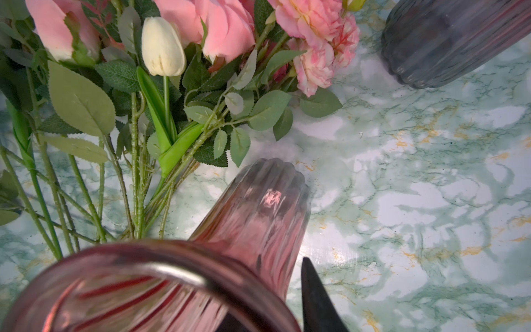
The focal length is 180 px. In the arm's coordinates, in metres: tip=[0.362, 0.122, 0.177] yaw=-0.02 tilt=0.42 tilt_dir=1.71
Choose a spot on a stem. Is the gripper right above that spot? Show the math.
Stem: at (107, 142)
Going straight down, the gripper lands at: (284, 195)
Error right in the image ≈ -0.202 m
Error up in the image ≈ 0.065 m
Image right, in the arm's axes = (cos(yaw), sin(yaw)) = (cos(-0.02), sin(-0.02)) = (1.000, -0.020)
Image up, in the arm's axes = (-sin(yaw), cos(yaw)) = (0.020, 1.000)
Move = error right × image right + error up × image up = -0.202 × (1.000, -0.020) + 0.065 × (0.020, 1.000) = (-0.201, 0.069) m
New position = tip + move = (0.362, 0.122) + (-0.201, 0.069) = (0.161, 0.191) m
Length of the move = √((-0.201)² + 0.069²) = 0.213 m
Lined up (within 0.02 m)? 0.213 ≥ 0.02, so no
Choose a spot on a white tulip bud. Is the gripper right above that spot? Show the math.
White tulip bud: at (163, 52)
Going straight down, the gripper lands at: (284, 195)
Error right in the image ≈ -0.106 m
Error up in the image ≈ 0.136 m
Image right, in the arm's axes = (cos(yaw), sin(yaw)) = (cos(-0.02), sin(-0.02)) = (1.000, -0.020)
Image up, in the arm's axes = (-sin(yaw), cos(yaw)) = (0.020, 1.000)
Move = error right × image right + error up × image up = -0.106 × (1.000, -0.020) + 0.136 × (0.020, 1.000) = (-0.103, 0.138) m
New position = tip + move = (0.362, 0.122) + (-0.103, 0.138) = (0.259, 0.260) m
Length of the move = √((-0.103)² + 0.138²) = 0.172 m
Lined up (within 0.02 m)? 0.172 ≥ 0.02, so no
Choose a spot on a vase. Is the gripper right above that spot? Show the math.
Vase: at (441, 37)
Going straight down, the gripper lands at: (284, 195)
Error right in the image ≈ 0.138 m
Error up in the image ≈ 0.152 m
Image right, in the arm's axes = (cos(yaw), sin(yaw)) = (cos(-0.02), sin(-0.02)) = (1.000, -0.020)
Image up, in the arm's axes = (-sin(yaw), cos(yaw)) = (0.020, 1.000)
Move = error right × image right + error up × image up = 0.138 × (1.000, -0.020) + 0.152 × (0.020, 1.000) = (0.141, 0.149) m
New position = tip + move = (0.362, 0.122) + (0.141, 0.149) = (0.503, 0.271) m
Length of the move = √(0.141² + 0.149²) = 0.205 m
Lined up (within 0.02 m)? 0.205 ≥ 0.02, so no
